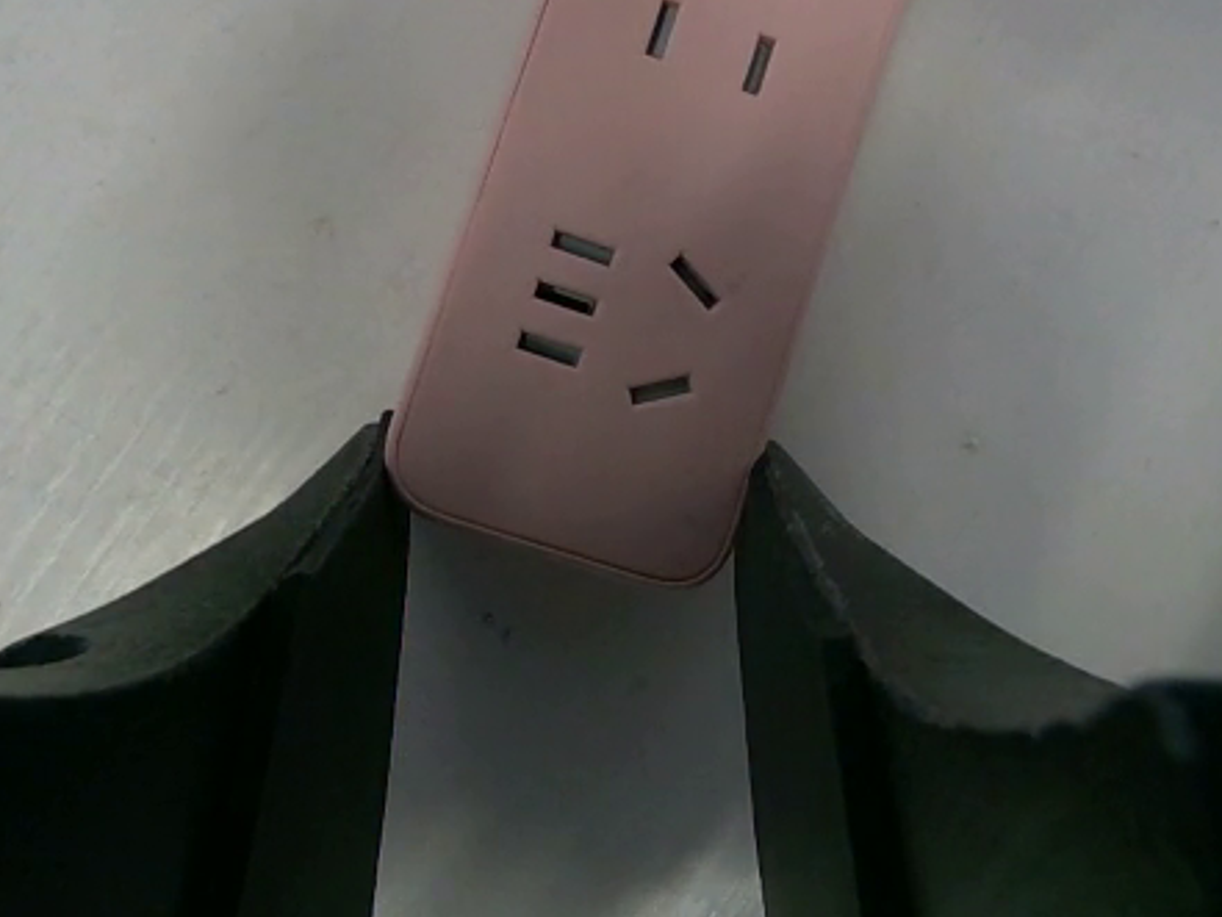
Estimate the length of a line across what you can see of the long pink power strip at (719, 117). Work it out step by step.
True size ≈ 4.2 cm
Edge pixels: (529, 52), (851, 162)
Size in pixels = √((851 - 529)² + (162 - 52)²) = 340 px
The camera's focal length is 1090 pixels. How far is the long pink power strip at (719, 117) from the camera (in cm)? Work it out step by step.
Depth = focal length · true size / size in pixels = 1090 · 4.2 / 340 = 13.5 cm
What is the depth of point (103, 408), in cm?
15.2
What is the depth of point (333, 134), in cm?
15.9
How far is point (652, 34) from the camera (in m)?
0.132
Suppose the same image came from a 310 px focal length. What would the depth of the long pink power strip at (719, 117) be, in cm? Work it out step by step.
Depth = focal length · true size / size in pixels = 310 · 4.2 / 340 = 3.8 cm
